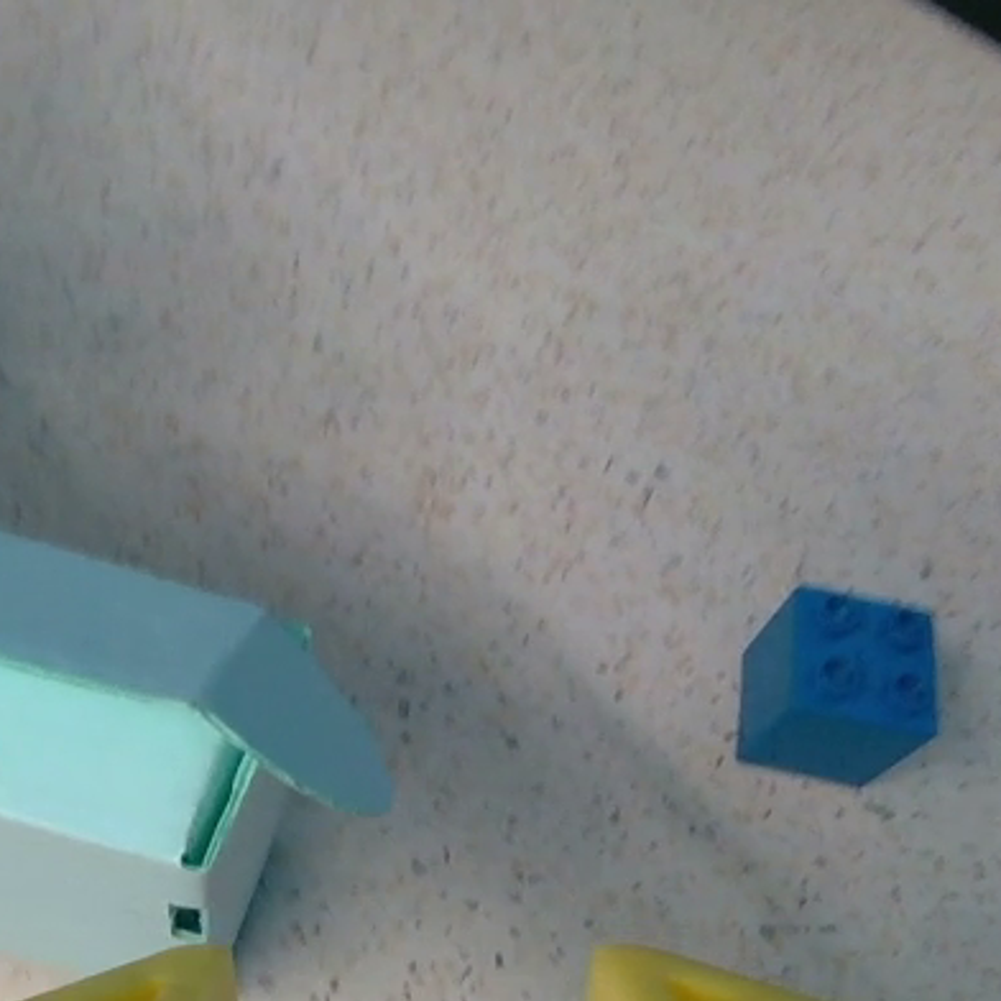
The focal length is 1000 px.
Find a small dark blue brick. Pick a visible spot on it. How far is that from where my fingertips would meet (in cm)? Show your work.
Where the fingertips would meet: pixel (409, 994), depth ≈ 9.3 cm
Small dark blue brick: pixel (838, 683), depth ≈ 21.8 cm
Ahead = object depth - fingertip depth = 21.8 - 9.3 = 12.5 cm
Right of the fingertips ≈ 9.6 cm
Down from the fingertips ≈ -2.1 cm
Distance = √(ahead² + right² + down²) = √(12.5² + 9.6² + (-2.1)²) = 15.9 cm
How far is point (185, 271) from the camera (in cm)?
31.8
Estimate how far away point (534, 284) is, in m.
0.322
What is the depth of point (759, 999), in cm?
7.7
